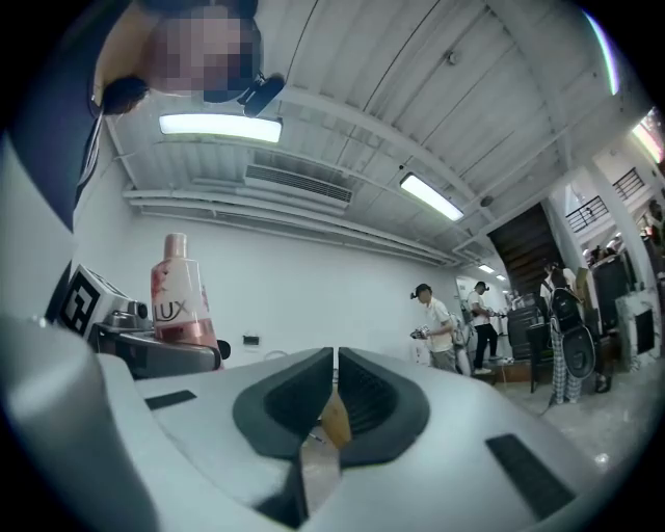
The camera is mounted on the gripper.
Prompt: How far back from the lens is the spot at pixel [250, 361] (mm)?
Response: 1575

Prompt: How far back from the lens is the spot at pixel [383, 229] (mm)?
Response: 2814

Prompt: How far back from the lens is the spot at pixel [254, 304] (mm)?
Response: 1825

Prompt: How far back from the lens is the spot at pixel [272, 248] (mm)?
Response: 2185

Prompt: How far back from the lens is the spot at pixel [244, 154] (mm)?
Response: 1401

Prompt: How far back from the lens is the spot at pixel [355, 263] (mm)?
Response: 2659

